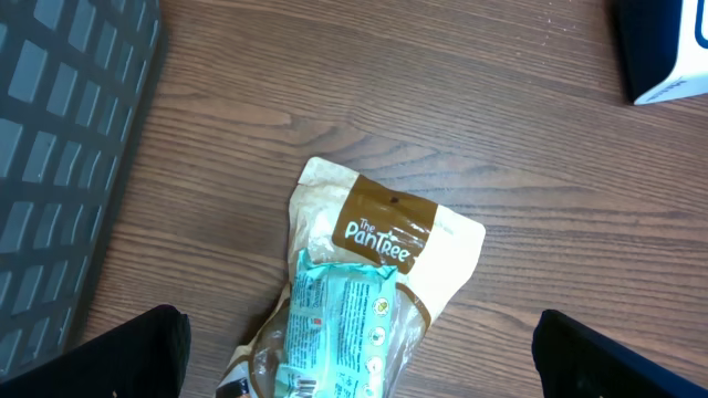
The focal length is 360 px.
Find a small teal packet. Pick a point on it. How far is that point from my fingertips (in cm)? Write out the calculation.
Where the fingertips would meet: pixel (351, 326), depth ≈ 9.5 cm
Small teal packet: pixel (333, 365), depth ≈ 25.0 cm
Ahead = object depth - fingertip depth = 25.0 - 9.5 = 15.5 cm
Right of the fingertips ≈ -1.4 cm
Down from the fingertips ≈ 8.2 cm
Straight-line distance = √(ahead² + right² + down²) = √(15.5² + (-1.4)² + 8.2²) = 17.6 cm
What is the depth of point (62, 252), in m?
0.218
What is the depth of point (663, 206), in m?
0.326
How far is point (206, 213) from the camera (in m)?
0.300
